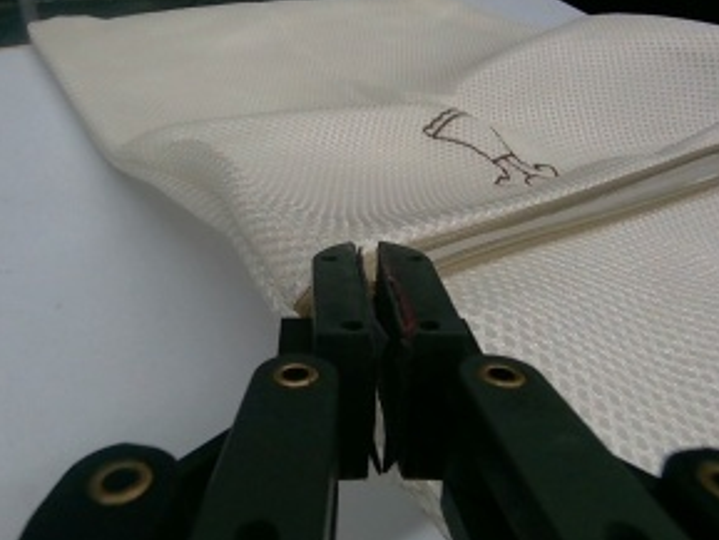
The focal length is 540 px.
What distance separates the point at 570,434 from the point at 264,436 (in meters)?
0.035

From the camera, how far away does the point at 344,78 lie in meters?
0.398

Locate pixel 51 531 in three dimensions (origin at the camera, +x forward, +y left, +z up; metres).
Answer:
(0.051, 0.030, -0.026)

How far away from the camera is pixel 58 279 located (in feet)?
0.758

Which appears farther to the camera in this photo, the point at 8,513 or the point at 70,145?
the point at 70,145

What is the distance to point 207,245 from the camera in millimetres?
263

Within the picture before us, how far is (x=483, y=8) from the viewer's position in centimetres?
55.0

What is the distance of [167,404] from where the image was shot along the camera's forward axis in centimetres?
20.6

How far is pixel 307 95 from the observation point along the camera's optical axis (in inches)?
14.62

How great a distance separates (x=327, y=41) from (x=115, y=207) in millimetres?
246

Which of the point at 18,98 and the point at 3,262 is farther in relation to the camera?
the point at 18,98

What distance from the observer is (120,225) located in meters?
0.260

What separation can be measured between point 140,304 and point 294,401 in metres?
0.186

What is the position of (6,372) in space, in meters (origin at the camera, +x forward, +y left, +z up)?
(0.199, 0.137, -0.040)

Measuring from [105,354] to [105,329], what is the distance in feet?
0.040

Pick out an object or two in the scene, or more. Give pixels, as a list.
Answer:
- mesh bag (593, 98)

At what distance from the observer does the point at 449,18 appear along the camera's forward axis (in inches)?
20.17

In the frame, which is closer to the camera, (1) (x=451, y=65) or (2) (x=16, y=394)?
(2) (x=16, y=394)
